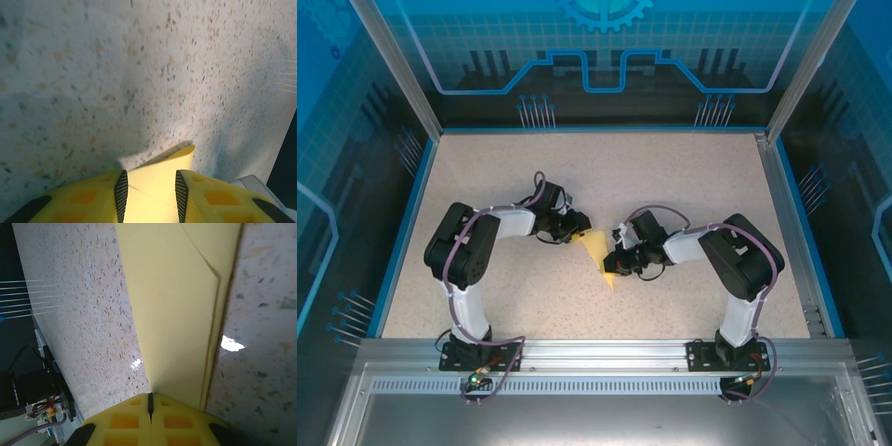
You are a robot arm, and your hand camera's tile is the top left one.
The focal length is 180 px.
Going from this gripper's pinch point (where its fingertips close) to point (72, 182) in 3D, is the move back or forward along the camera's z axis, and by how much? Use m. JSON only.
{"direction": "back", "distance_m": 0.019}

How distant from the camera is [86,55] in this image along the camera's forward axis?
0.062 meters

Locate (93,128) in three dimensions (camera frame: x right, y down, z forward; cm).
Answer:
(-2.2, 0.7, 7.4)

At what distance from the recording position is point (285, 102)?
0.355 metres

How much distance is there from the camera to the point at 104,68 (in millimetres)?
69

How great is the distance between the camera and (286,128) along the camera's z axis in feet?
1.573

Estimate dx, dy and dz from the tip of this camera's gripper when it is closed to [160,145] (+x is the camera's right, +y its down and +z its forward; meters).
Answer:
(0.006, -0.014, 0.016)

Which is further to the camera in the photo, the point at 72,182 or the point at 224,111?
the point at 224,111

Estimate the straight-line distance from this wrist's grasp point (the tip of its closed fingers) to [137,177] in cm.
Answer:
1.3

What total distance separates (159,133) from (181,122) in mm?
20

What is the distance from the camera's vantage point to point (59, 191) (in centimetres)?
6.6

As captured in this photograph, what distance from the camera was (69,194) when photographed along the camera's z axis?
0.064m

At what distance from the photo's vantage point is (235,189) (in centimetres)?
6.7

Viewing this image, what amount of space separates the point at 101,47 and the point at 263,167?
0.472 meters

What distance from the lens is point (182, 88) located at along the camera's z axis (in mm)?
106

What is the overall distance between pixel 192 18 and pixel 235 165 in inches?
8.36

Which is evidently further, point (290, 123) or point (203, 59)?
point (290, 123)

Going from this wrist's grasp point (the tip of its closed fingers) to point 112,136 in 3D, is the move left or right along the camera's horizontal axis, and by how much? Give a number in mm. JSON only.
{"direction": "left", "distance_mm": 17}

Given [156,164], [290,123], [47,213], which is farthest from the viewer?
[290,123]

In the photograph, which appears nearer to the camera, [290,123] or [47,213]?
[47,213]

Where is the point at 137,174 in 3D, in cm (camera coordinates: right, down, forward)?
(-0.6, 3.6, 10.2)

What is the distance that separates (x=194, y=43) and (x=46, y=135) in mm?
86

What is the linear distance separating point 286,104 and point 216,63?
0.335 meters

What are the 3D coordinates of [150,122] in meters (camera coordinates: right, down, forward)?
(0.001, 0.006, 0.096)

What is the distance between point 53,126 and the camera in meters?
0.062

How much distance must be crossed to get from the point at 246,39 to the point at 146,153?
0.123 meters

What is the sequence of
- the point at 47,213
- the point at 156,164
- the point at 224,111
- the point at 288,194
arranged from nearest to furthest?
the point at 47,213 < the point at 156,164 < the point at 224,111 < the point at 288,194
